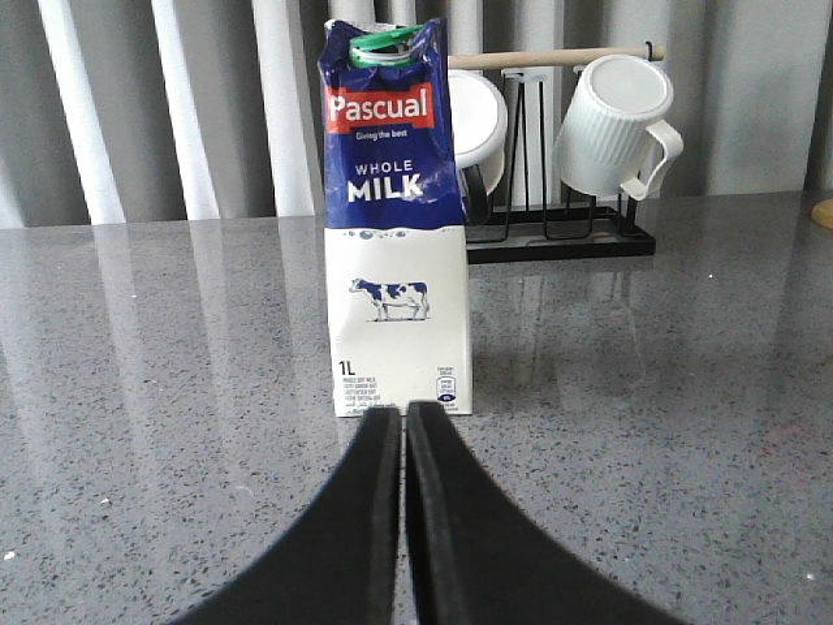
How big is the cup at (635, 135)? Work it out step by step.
Real size ≈ 9.9 cm
Opposite edges: (568, 108), (680, 153)
Size in pixels = sqrt((680 - 568)^2 + (153 - 108)^2) = 121 px
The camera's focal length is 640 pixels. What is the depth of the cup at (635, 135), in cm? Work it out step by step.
Distance from the camera = focal length * real size / size in pixels = 640 * 9.9 / 121 = 52.4 cm
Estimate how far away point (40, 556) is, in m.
0.26
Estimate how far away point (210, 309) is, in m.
0.50
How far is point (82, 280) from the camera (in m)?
0.58
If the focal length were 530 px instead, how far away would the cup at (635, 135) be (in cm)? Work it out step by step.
Distance from the camera = focal length * real size / size in pixels = 530 * 9.9 / 121 = 43.4 cm
